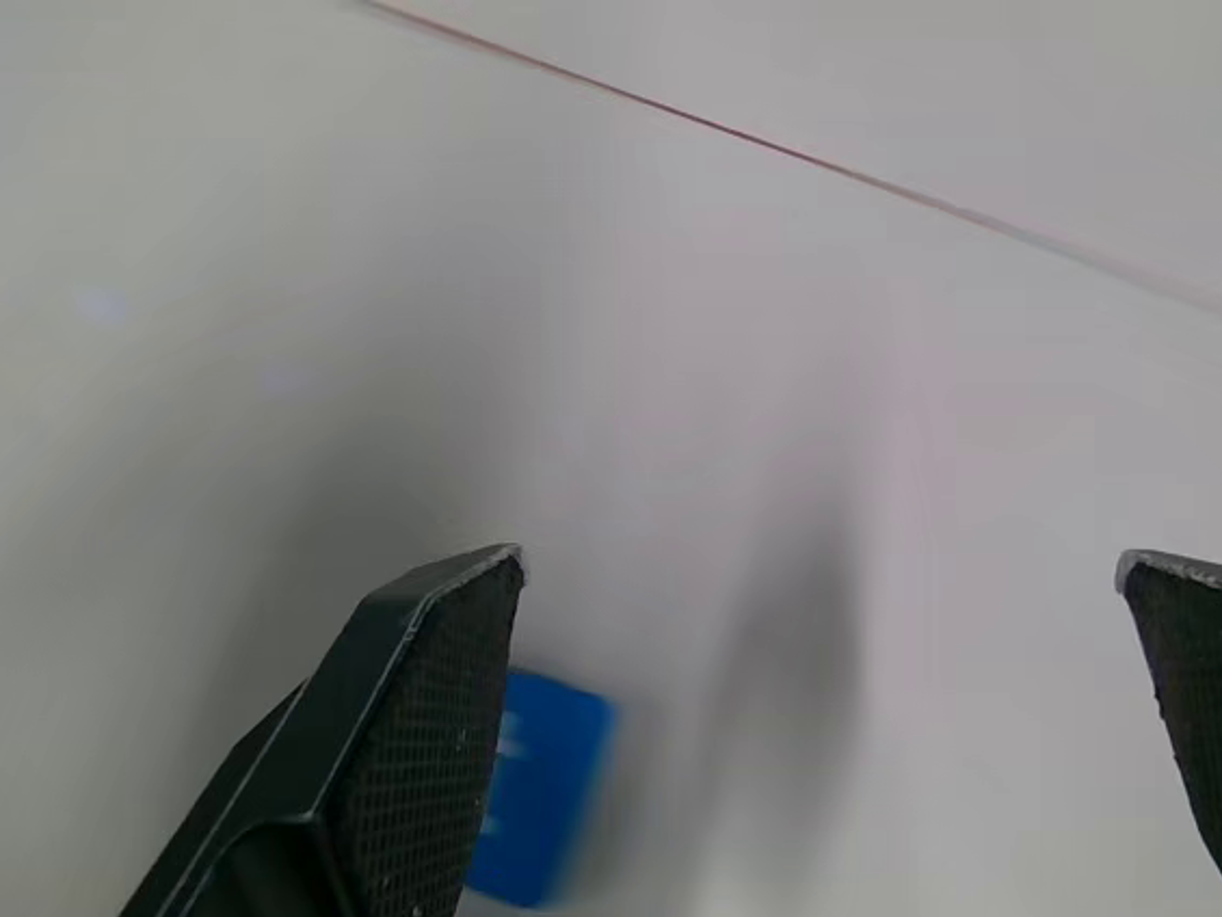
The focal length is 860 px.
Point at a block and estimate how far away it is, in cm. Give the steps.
Pixel: (541, 812)
Edges: (510, 905), (565, 684)
Size in pixels = √((565 − 510)² + (905 − 684)²) = 228 px
True size ≈ 3.2 cm
Depth = focal length × true size ÷ size in pixels = 860 × 3.2 ÷ 228 = 12.1 cm
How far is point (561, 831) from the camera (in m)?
0.126
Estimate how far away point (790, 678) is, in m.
0.150
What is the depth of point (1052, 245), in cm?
23.1
